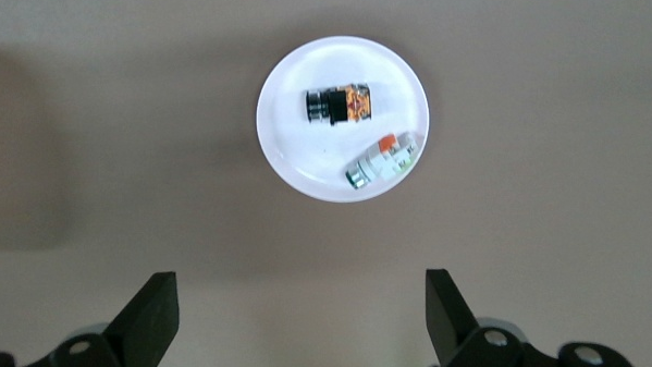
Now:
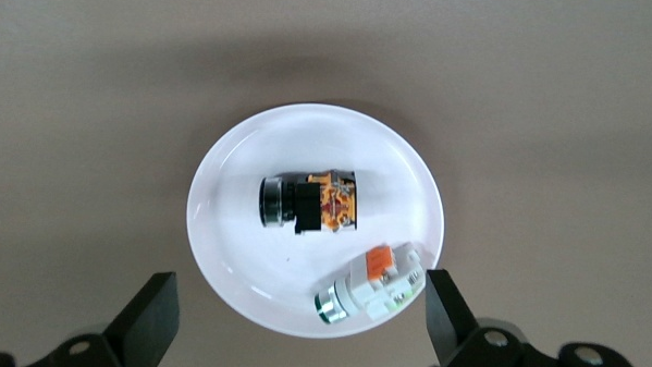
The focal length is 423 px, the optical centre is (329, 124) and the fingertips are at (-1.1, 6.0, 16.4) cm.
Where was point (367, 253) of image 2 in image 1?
[379, 141]
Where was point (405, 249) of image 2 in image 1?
[404, 135]
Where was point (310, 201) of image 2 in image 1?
[339, 105]
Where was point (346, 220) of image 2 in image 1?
[364, 114]
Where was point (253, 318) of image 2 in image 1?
[304, 191]
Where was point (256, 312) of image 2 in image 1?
[305, 187]
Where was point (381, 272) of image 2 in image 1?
[389, 147]
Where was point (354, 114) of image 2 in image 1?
[366, 43]
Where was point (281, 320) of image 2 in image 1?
[323, 192]
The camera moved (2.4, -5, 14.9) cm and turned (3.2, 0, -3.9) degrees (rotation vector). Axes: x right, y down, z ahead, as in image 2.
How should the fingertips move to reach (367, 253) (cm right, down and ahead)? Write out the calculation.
In image 1: (379, 141)
Lens distortion: small
Without the rotation = (379, 141) rotated by (-3.2, 0, 3.9) degrees = (377, 168)
Disparity in y = 168 - 253 = -85 px
Pixels from centre = 168 - 124 = 44 px
Depth = (focal length * move down - pixels from centre * move ahead) / disparity = (423 * (-5) - 44 * 14.9) / (-85) = (-2115 - 655.6) / (-85) = -2770.6 / (-85) = 32.6 cm
Right of the camera = (x - centre x) * depth / focal length = (367 - 329) * 32.6 / 423 = 2.9 cm
Down from the camera = (y - centre y) * depth / focal length = (253 - 124) * 32.6 / 423 = 9.9 cm
From the fingertips = (right, down, depth) - fingertips = (2.9, 9.9, 32.6) - (-1.1, 6.0, 16.4) = (4.0, 3.9, 16.2) cm
Between the fingers? no
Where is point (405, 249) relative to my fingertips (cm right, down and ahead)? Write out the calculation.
In image 1: (404, 135)
Lens distortion: small
Without the rotation = (404, 135) rotated by (-3.2, 0, 3.9) degrees = (403, 164)
Disparity in y = 164 - 249 = -85 px
Pixels from centre = 164 - 124 = 40 px
Depth = (focal length * move down - pixels from centre * move ahead) / disparity = (423 * (-5) - 40 * 14.9) / (-85) = (-2115 - 596) / (-85) = -2711 / (-85) = 31.9 cm
Right of the camera = (x - centre x) * depth / focal length = (405 - 329) * 31.9 / 423 = 5.7 cm
Down from the camera = (y - centre y) * depth / focal length = (249 - 124) * 31.9 / 423 = 9.4 cm
From the fingertips = (right, down, depth) - fingertips = (5.7, 9.4, 31.9) - (-1.1, 6.0, 16.4) = (6.8, 3.4, 15.5) cm
Between the fingers? no
